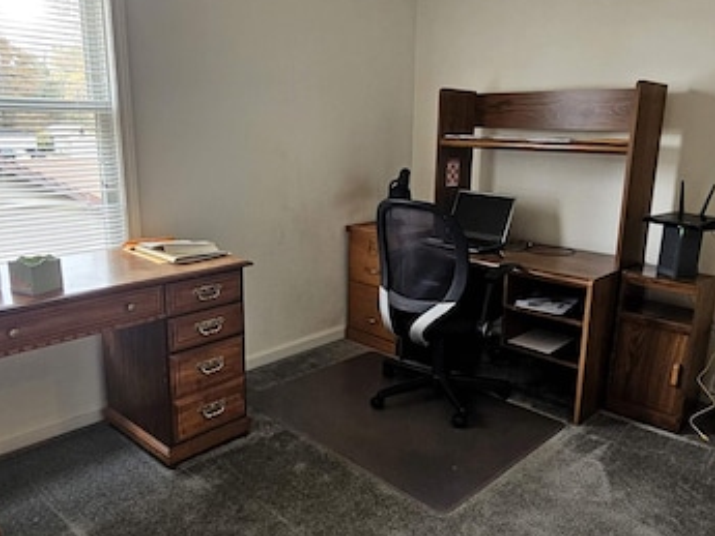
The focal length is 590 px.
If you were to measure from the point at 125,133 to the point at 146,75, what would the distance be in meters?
0.27

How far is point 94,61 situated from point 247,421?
167 centimetres

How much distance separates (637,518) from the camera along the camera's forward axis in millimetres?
2052

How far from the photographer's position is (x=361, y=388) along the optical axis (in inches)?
121

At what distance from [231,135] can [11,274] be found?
4.26 feet

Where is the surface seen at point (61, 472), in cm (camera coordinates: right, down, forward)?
(-115, 80, 233)

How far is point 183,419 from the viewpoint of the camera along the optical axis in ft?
7.76

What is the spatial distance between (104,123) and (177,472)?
58.7 inches

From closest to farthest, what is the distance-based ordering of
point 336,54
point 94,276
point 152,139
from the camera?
point 94,276 → point 152,139 → point 336,54

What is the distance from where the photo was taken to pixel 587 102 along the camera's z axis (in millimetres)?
2909

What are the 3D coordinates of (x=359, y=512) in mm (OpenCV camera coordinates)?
(10, 871, 2094)

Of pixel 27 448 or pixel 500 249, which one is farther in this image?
pixel 500 249

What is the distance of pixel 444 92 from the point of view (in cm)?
325

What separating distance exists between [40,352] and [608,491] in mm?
2333

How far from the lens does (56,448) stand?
250cm

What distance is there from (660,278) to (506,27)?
5.55ft

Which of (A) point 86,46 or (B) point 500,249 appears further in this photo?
(B) point 500,249

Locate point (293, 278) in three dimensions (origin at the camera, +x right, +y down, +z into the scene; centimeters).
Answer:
(-37, 6, 343)

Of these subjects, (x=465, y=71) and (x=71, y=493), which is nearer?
(x=71, y=493)

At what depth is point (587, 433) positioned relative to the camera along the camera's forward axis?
103 inches

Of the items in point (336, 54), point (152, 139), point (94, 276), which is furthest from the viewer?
point (336, 54)

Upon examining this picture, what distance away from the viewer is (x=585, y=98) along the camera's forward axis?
2.91 m

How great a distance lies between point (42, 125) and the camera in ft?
7.83
